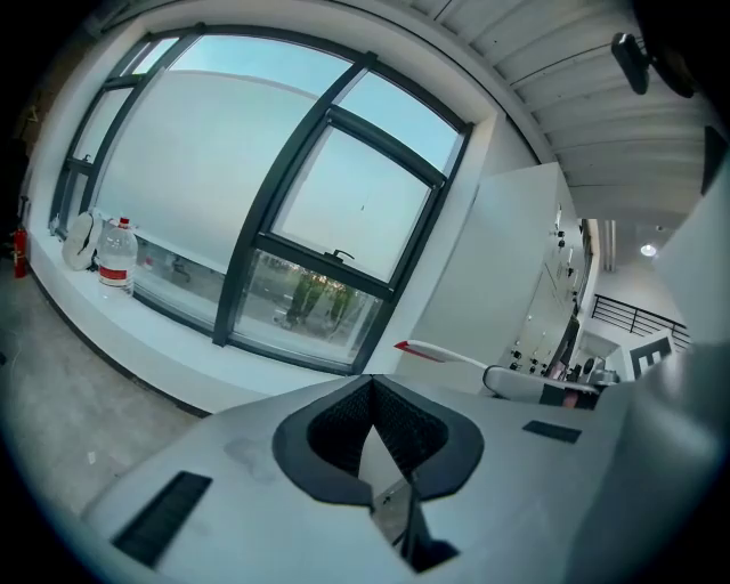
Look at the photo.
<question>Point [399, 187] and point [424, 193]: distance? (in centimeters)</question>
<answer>That's roughly 19.8 centimeters.</answer>
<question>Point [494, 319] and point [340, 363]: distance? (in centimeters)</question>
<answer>That's roughly 104.5 centimeters.</answer>
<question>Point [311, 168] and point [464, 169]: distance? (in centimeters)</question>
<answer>That's roughly 97.7 centimeters.</answer>
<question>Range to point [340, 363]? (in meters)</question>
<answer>Estimated at 1.222 meters.</answer>
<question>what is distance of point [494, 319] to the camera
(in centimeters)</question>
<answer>Roughly 51.2 centimeters from the viewpoint.</answer>
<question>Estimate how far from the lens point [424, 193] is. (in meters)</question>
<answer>Looks like 1.088 meters.</answer>
